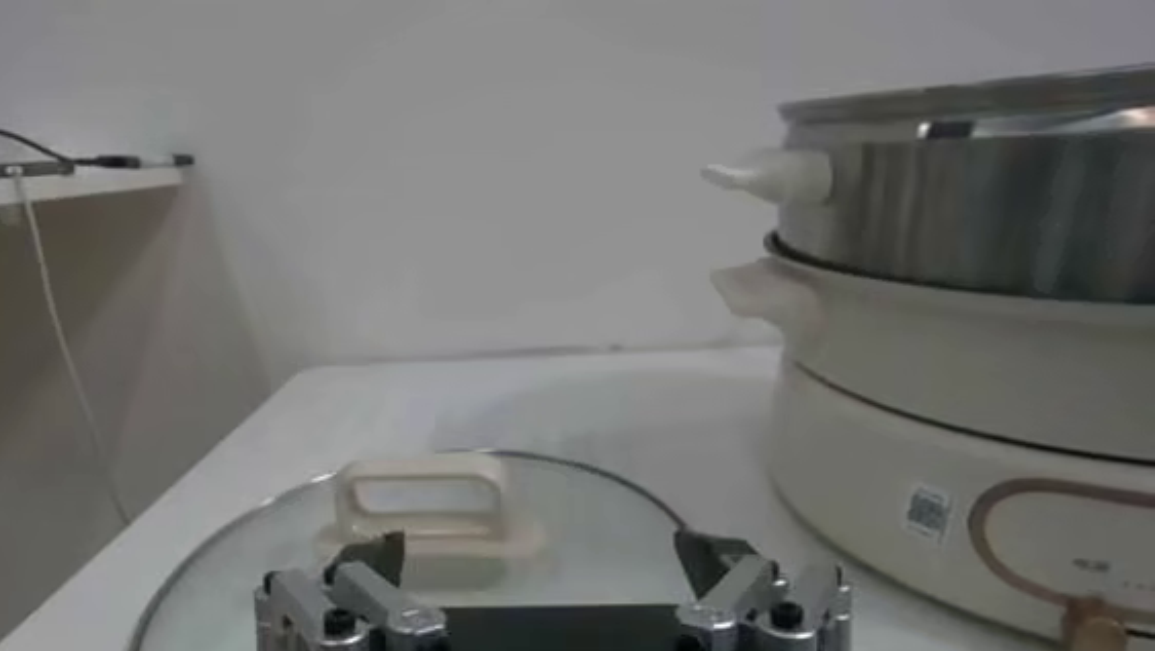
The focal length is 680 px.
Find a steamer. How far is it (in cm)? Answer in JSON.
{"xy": [993, 309], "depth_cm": 24.6}
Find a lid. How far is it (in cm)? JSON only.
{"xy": [442, 539], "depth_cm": 33.1}
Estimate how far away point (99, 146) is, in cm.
66.6
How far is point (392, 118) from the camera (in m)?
0.633
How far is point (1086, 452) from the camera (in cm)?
24.8
